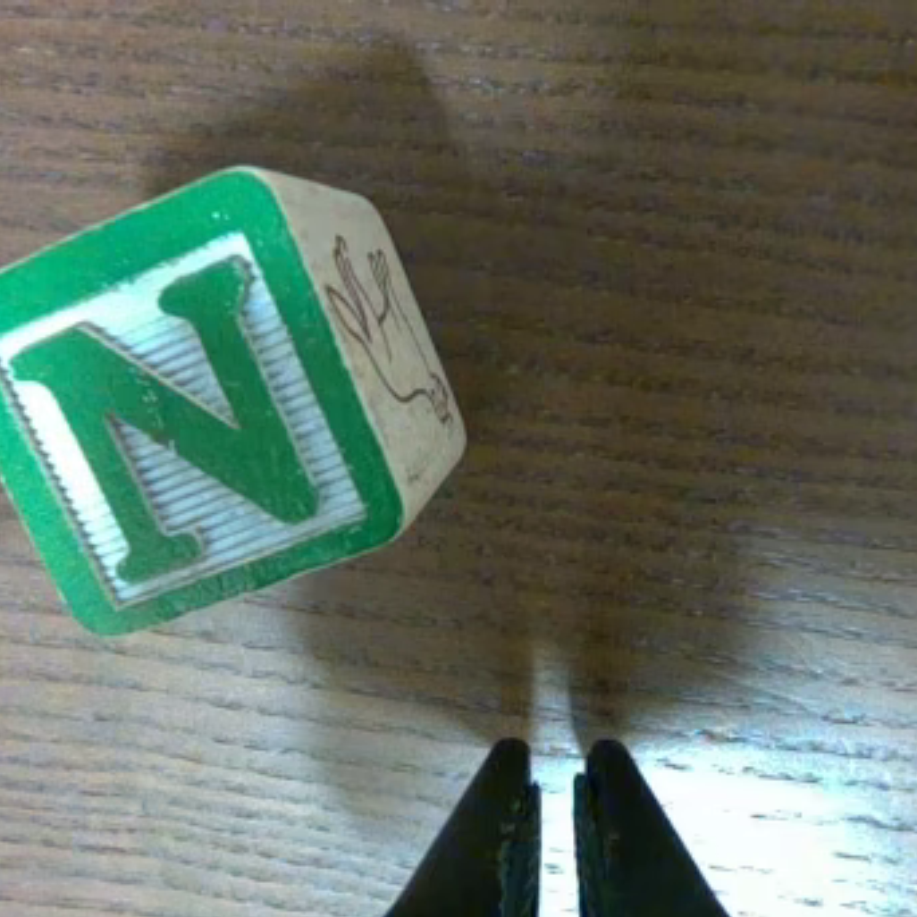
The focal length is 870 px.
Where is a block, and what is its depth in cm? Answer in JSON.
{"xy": [197, 371], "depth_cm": 6.5}
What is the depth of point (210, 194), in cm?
6.2
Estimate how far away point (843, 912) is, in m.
0.107
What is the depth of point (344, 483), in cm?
6.6
